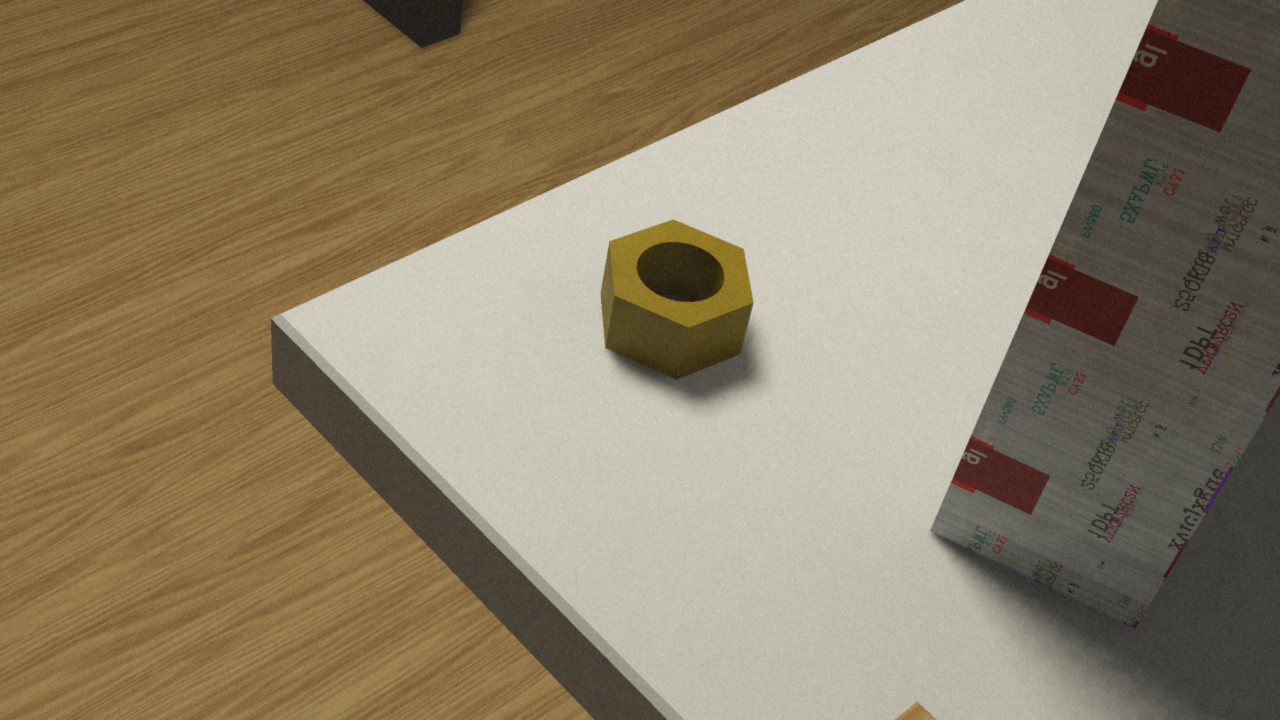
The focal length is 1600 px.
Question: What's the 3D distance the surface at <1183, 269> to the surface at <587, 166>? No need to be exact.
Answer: 50 inches

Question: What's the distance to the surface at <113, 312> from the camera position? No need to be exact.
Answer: 53 inches

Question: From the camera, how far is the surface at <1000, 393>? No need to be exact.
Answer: 15 inches

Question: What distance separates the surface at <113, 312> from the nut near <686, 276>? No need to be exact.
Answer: 40 inches

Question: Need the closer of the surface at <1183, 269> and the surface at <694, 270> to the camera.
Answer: The surface at <1183, 269>

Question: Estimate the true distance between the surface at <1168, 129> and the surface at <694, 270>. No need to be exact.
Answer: 7 inches

